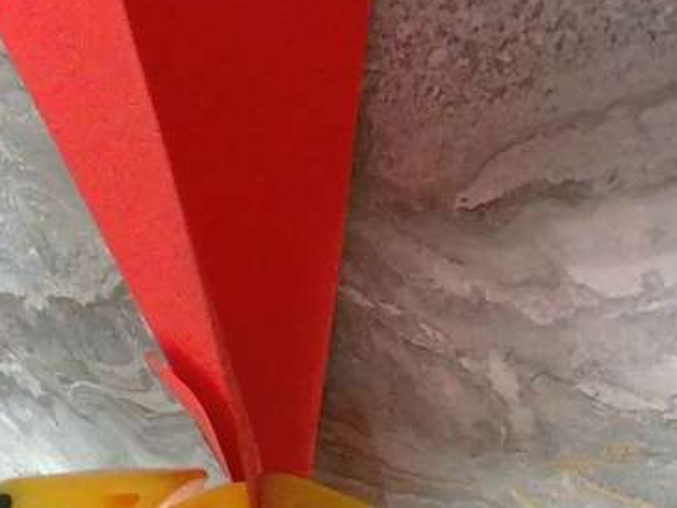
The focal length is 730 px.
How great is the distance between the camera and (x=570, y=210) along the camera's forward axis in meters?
0.11

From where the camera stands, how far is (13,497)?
0.448 ft

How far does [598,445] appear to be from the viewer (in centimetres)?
12.6

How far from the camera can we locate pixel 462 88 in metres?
0.11

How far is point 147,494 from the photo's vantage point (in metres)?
0.14

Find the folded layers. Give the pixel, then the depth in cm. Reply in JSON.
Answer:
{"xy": [230, 75], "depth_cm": 10.7}

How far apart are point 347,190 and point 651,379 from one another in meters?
0.06

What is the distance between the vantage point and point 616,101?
9.7 centimetres

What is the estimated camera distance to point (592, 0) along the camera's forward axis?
9.3 centimetres

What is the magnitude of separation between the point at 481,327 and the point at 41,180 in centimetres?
14.2

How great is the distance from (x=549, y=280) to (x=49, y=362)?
0.717 feet

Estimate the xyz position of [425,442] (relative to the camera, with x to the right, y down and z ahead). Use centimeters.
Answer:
(1.8, 3.9, 15.3)

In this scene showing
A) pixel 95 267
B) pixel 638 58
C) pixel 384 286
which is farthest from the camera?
pixel 95 267

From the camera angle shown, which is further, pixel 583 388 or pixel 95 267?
pixel 95 267

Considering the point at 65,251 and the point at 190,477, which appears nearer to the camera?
the point at 190,477

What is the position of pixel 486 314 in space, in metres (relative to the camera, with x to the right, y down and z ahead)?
(0.025, 0.010, 0.127)

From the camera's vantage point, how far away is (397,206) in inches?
5.04

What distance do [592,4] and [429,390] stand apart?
3.09 inches
